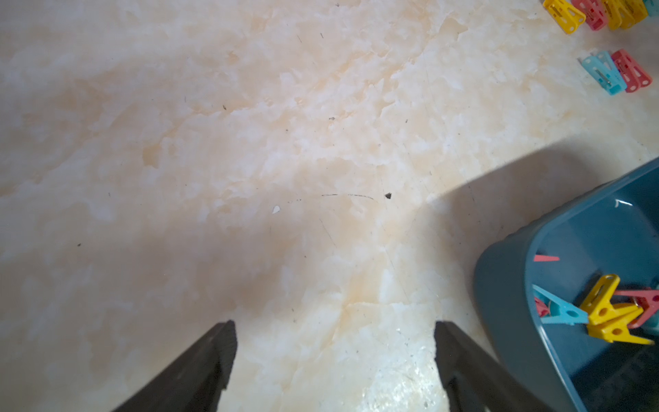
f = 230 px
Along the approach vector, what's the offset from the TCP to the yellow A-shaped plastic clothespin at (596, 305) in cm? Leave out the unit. 7.8
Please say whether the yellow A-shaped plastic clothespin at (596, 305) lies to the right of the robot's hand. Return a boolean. True
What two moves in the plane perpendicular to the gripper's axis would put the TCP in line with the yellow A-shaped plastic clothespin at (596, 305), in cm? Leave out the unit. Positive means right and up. (23.1, -7.6)
